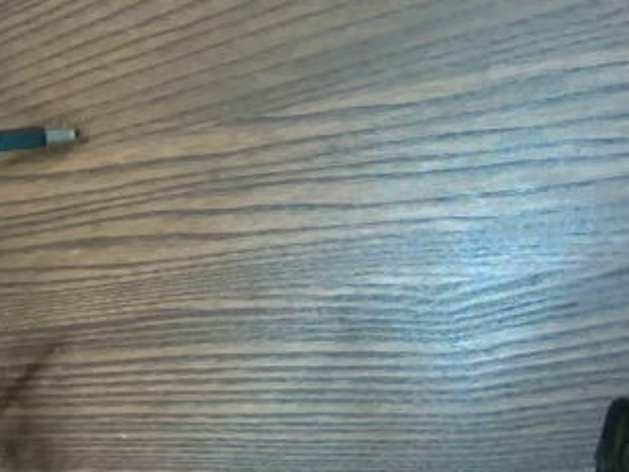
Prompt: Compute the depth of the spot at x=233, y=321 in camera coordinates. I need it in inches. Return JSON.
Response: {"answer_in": 9.9}

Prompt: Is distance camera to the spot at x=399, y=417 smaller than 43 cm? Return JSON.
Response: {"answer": true}

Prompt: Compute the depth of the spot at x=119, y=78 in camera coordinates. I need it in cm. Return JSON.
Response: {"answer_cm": 28.1}

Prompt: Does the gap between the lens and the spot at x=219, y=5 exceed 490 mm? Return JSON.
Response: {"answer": false}

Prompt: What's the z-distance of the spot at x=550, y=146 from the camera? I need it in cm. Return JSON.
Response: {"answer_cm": 22.6}

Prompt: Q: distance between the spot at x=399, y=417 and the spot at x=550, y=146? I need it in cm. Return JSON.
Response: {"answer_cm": 10.5}

